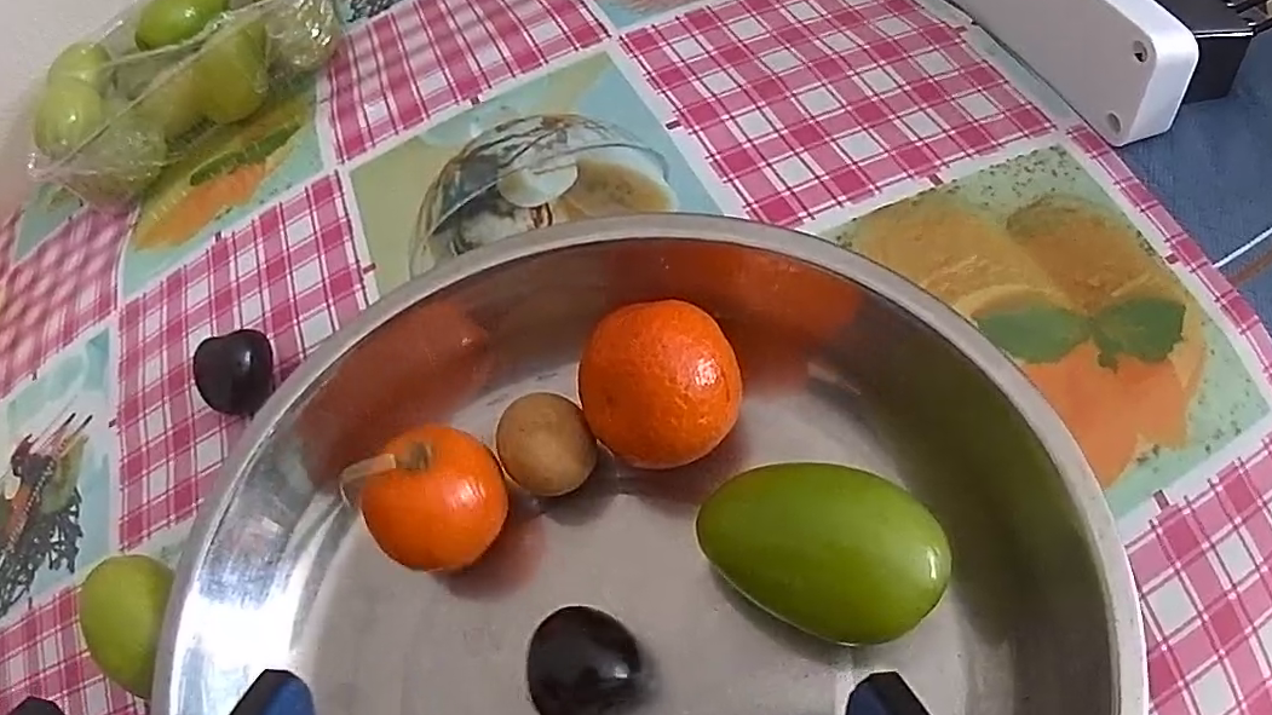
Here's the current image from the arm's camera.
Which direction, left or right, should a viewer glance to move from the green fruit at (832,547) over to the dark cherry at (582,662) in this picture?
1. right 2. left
2. left

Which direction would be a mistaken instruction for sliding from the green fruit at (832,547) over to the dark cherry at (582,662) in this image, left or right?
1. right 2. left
1. right

